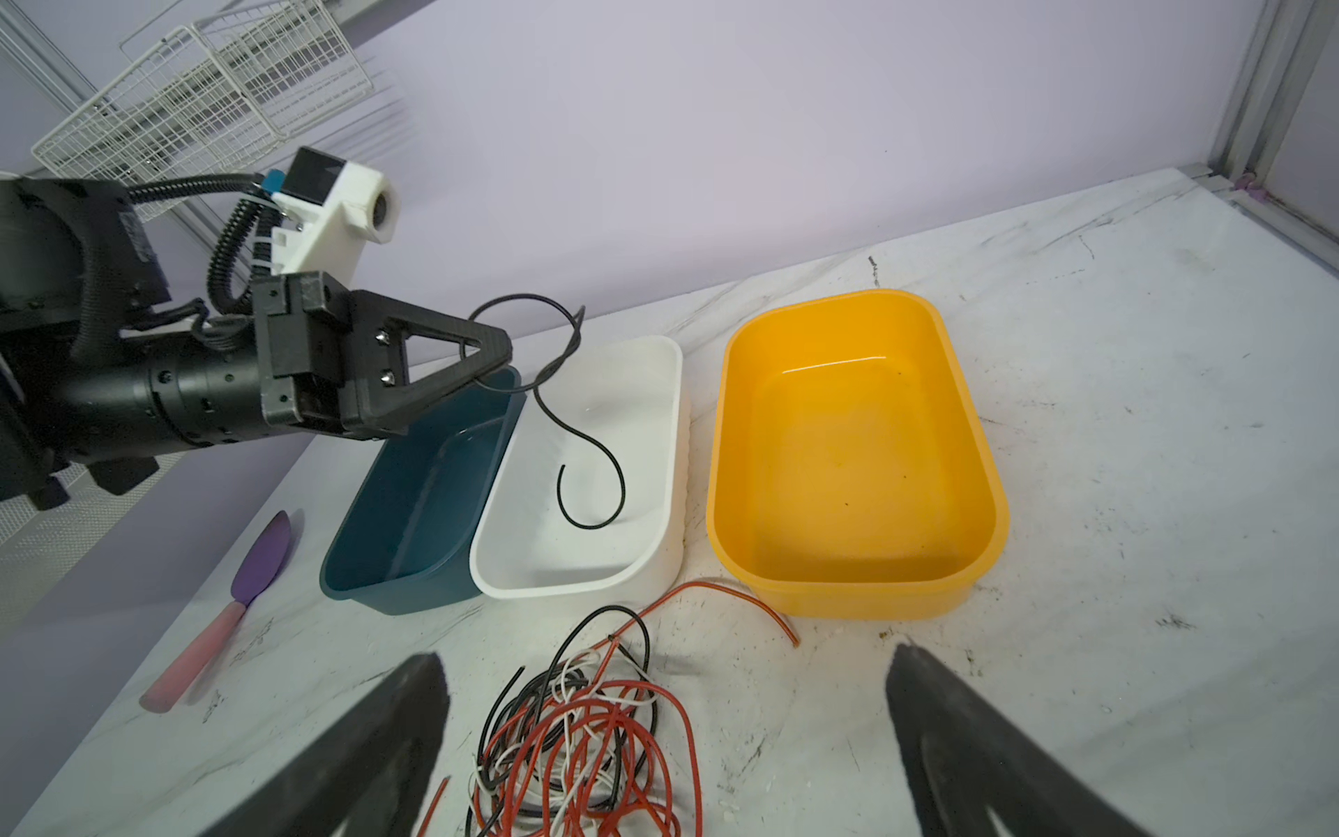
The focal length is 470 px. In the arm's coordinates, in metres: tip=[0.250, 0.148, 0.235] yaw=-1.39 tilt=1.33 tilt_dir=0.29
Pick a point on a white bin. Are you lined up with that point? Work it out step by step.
White bin: at (670, 464)
Spot straight below the gripper: below the picture
Error right in the picture ≈ -0.052 m
Error up in the picture ≈ 0.190 m
Picture right, in the arm's axes = (cos(yaw), sin(yaw)) = (cos(-1.39), sin(-1.39)) = (0.180, -0.984)
Picture up, in the arm's axes = (-sin(yaw), cos(yaw)) = (0.984, 0.180)
Move = error right · picture right + error up · picture up = -0.052 · (0.180, -0.984) + 0.190 · (0.984, 0.180) = (0.178, 0.085) m
Target = tip + move = (0.250, 0.148) + (0.178, 0.085) = (0.428, 0.233) m
Distance to move = √(0.178² + 0.085²) = 0.197 m
Lined up (within 0.02 m)? 0.197 ≥ 0.02, so no
